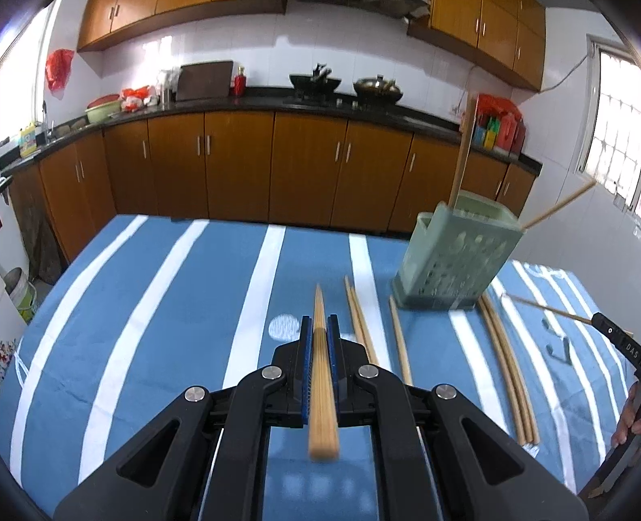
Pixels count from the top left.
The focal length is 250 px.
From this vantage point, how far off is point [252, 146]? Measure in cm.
Roughly 119.3 cm.
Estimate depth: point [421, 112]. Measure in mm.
Roughly 1575 mm.
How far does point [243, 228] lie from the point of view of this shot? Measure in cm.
Roughly 38.5 cm.
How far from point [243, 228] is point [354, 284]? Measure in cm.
Roughly 19.6 cm.
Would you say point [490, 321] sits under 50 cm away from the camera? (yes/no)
Yes.
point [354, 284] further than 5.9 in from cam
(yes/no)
Yes.
